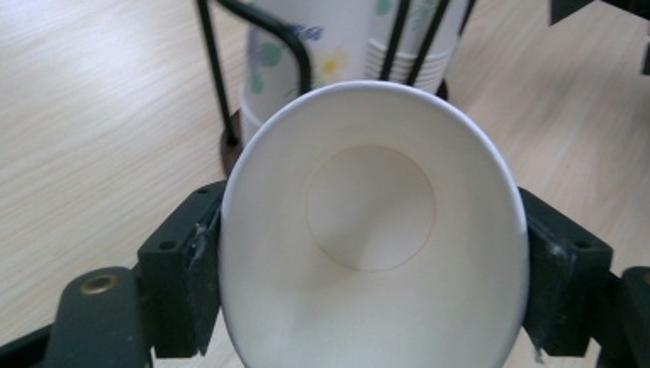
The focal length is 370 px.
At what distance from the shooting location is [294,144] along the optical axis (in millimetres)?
91

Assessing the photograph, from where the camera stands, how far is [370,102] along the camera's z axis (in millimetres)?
85

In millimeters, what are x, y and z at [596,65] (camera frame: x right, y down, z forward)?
(278, -122, 376)

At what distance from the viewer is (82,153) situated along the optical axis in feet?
0.79

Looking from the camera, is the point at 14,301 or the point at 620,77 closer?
the point at 14,301

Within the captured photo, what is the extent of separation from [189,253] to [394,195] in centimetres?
6.4

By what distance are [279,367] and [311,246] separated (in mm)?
42

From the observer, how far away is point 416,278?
4.09 inches

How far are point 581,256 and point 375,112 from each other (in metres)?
0.05

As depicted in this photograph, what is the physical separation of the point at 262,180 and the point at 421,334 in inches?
2.10

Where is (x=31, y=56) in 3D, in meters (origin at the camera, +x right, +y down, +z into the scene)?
(-0.234, -0.101, 0.287)

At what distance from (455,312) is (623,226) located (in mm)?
250

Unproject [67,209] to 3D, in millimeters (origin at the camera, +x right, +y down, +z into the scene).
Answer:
(-154, 15, 217)

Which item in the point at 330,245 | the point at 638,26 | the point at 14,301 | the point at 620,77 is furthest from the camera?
the point at 638,26

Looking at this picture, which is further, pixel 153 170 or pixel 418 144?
pixel 153 170

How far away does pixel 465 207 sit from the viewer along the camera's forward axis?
0.304ft

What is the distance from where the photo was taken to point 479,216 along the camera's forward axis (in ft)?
0.29

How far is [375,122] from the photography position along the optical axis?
93 mm

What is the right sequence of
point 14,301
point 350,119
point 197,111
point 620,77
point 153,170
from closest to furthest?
point 350,119 → point 14,301 → point 153,170 → point 197,111 → point 620,77

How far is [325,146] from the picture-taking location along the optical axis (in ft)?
0.33

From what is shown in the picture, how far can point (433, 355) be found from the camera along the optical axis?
8.3cm

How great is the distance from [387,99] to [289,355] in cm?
6.3

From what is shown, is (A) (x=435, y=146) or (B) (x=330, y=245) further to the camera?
(B) (x=330, y=245)
